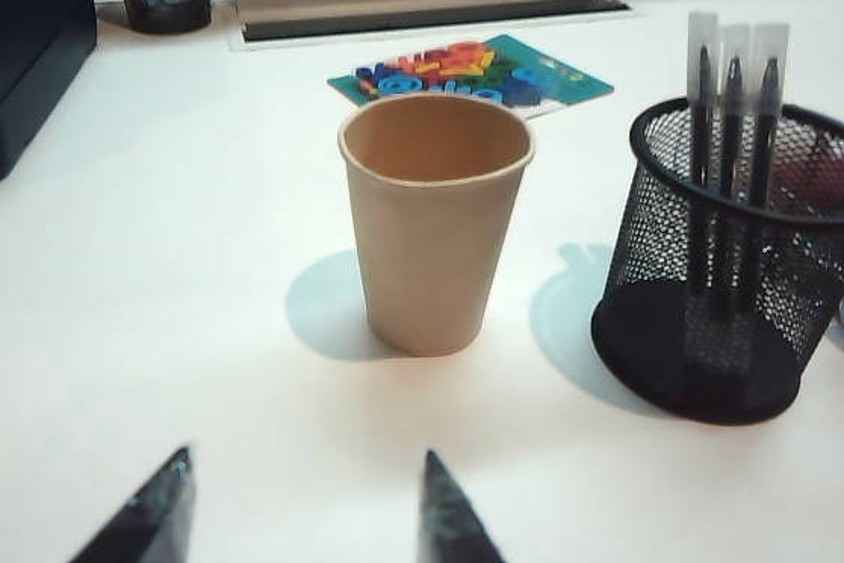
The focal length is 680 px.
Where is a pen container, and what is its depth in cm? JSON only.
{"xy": [725, 289], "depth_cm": 23.7}
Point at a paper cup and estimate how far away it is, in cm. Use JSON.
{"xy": [436, 161], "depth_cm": 30.3}
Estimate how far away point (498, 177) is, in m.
0.238
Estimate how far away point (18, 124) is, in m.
0.421
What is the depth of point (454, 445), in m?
0.257
